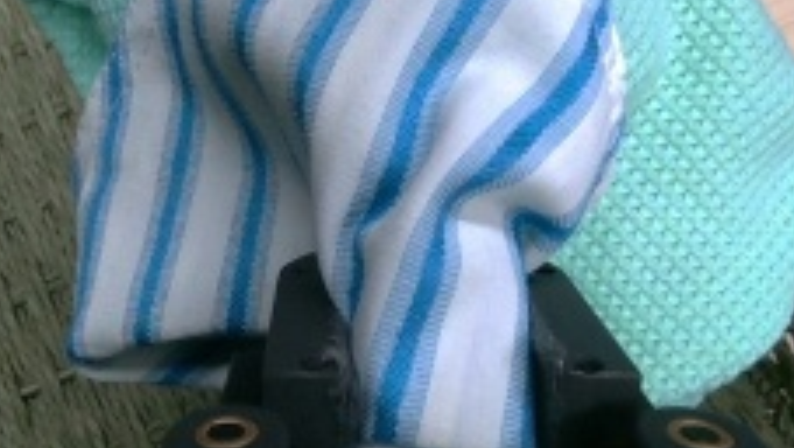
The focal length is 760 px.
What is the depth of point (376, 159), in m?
0.083
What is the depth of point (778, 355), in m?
0.218
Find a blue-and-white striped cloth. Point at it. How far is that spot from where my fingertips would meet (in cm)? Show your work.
Where the fingertips would meet: pixel (418, 309), depth ≈ 11.2 cm
Blue-and-white striped cloth: pixel (358, 96), depth ≈ 8.4 cm
Forward = object depth - fingertip depth = 8.4 - 11.2 = -2.8 cm
Right of the fingertips ≈ -0.9 cm
Down from the fingertips ≈ -2.5 cm
Distance = sqrt(forward^2 + right^2 + down^2) = sqrt((-2.8)^2 + (-0.9)^2 + (-2.5)^2) = 3.9 cm
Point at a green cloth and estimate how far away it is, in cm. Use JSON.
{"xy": [750, 166], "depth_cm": 10.2}
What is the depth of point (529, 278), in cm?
9.4
